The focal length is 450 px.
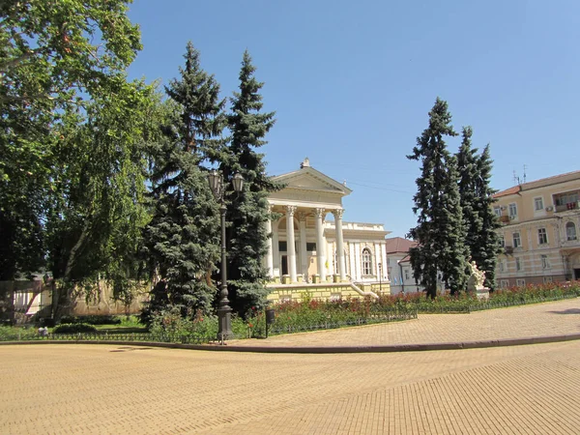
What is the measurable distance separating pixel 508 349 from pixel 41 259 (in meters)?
30.5

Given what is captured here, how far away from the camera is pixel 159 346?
16375 mm

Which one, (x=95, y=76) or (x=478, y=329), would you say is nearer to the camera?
(x=478, y=329)

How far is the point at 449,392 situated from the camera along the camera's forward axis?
22.7 feet

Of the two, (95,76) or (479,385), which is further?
(95,76)

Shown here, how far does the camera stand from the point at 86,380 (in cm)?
981

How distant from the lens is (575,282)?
3600 cm

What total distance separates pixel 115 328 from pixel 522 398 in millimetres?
25625

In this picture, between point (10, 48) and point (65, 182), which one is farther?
point (65, 182)

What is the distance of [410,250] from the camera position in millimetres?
32375

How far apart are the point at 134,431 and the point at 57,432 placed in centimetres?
103

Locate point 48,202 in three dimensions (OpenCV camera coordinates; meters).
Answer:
(-14.96, -0.93, 27.81)

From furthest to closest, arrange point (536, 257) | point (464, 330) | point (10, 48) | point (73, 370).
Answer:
point (536, 257)
point (10, 48)
point (464, 330)
point (73, 370)

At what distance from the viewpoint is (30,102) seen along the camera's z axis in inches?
796

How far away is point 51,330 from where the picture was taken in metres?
24.9

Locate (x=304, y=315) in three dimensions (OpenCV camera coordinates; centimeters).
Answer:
(59, 388, 1773)

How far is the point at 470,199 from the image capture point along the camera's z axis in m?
37.9

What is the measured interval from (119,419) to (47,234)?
2544cm

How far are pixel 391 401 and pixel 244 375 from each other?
155 inches

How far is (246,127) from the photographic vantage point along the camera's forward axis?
24938 millimetres

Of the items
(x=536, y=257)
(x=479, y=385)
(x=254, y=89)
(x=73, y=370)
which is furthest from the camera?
(x=536, y=257)

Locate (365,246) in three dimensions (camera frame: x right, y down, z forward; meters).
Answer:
(10.70, 4.02, 63.25)

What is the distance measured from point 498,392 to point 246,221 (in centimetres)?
1760
